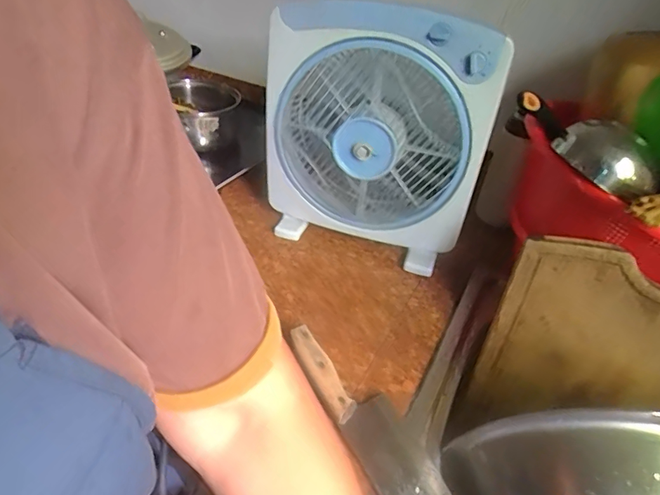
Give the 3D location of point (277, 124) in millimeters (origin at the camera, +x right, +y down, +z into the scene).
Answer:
(-78, -180, 659)

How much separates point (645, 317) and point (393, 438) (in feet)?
0.97

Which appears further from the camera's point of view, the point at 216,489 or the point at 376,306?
the point at 376,306

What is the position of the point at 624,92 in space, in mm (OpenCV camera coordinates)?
(388, -204, 605)

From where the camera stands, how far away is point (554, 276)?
1.693 ft

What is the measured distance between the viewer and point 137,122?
0.549 ft

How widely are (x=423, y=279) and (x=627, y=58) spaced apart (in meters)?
0.37

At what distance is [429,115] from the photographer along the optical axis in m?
0.68

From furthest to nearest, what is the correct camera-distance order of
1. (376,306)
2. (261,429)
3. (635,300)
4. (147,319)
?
1. (376,306)
2. (635,300)
3. (261,429)
4. (147,319)

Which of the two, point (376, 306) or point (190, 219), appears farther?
point (376, 306)

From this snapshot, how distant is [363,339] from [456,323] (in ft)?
0.45

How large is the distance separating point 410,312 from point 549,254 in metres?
0.20

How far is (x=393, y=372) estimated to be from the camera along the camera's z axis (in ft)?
1.83

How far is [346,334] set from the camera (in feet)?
1.96

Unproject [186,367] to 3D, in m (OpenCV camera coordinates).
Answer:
(-0.066, 0.056, 0.209)

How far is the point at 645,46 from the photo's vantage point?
1.690 feet

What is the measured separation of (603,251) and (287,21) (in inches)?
17.97

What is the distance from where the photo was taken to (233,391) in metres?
0.23

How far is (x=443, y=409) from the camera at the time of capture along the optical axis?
54.5 cm

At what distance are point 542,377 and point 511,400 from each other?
0.05m

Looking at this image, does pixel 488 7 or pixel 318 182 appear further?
pixel 488 7

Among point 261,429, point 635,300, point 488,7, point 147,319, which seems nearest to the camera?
point 147,319

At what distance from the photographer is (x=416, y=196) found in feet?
2.20
